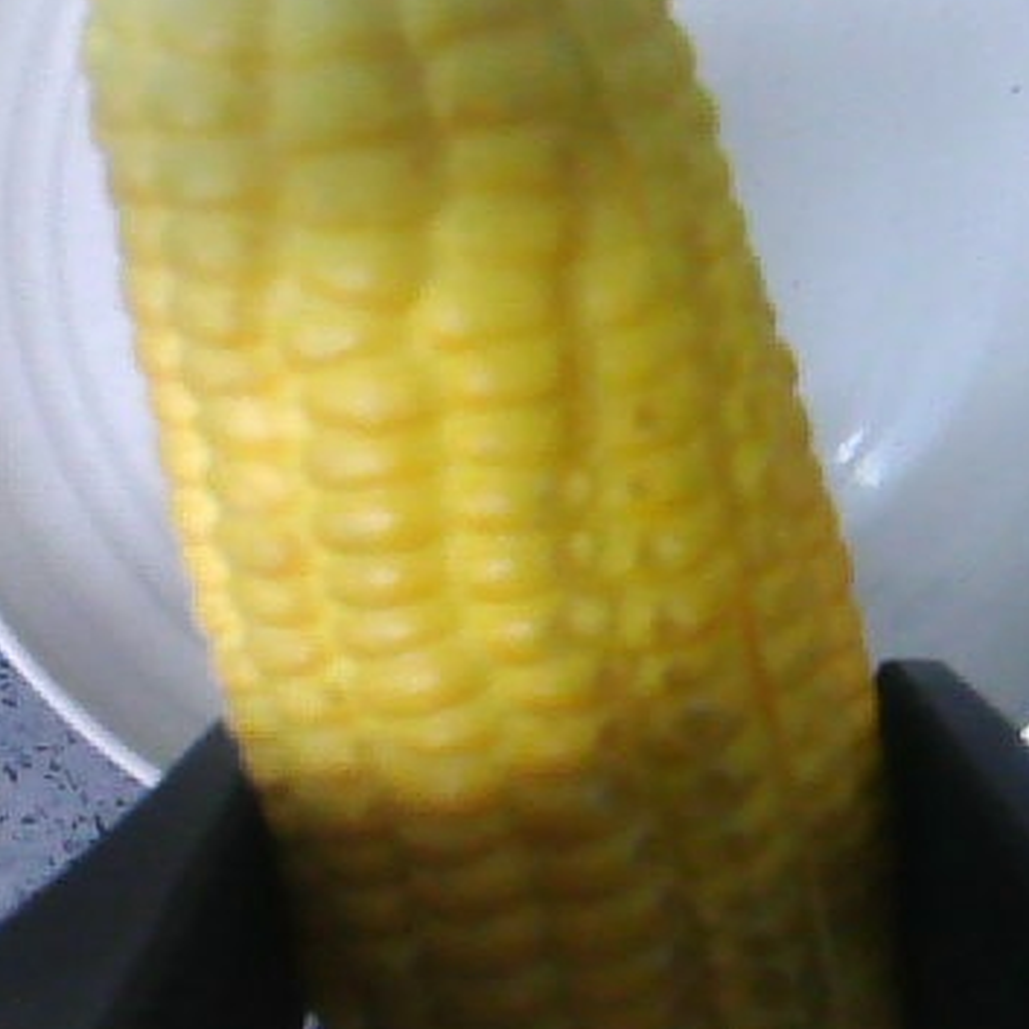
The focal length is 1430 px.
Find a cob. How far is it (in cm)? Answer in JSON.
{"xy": [505, 523], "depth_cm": 8.7}
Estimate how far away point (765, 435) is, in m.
0.095
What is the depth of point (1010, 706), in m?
0.184
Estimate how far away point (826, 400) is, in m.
0.209
